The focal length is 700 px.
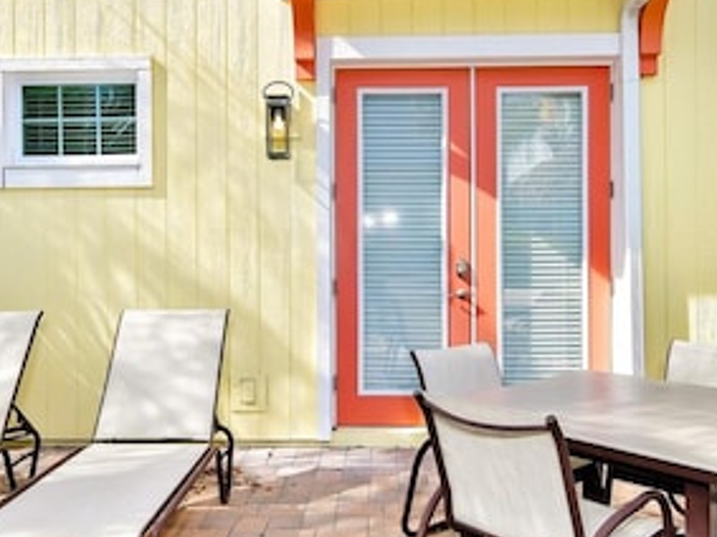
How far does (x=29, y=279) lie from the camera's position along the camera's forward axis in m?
5.35

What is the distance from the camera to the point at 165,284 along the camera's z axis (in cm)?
531

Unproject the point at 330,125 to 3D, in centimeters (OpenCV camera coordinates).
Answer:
(-21, -107, 521)

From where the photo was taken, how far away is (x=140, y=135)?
526 cm

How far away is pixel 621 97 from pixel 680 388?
247cm

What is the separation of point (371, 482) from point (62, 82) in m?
3.75

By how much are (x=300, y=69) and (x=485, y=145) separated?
4.88 feet

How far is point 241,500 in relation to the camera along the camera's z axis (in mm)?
4312

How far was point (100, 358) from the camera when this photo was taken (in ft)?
17.6

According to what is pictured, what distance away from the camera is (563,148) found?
5312 mm

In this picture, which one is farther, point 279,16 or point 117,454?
point 279,16

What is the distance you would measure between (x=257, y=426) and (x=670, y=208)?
346 centimetres

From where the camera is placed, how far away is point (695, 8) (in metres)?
5.13

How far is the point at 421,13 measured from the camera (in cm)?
515

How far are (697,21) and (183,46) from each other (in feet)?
12.5

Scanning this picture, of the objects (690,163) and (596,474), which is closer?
(596,474)

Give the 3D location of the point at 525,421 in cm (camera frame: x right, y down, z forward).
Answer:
(69, 63, 293)

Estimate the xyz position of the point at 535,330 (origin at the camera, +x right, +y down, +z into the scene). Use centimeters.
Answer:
(133, 46, 532)

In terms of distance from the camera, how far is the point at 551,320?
5326mm

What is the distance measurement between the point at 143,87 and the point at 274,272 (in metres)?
1.70
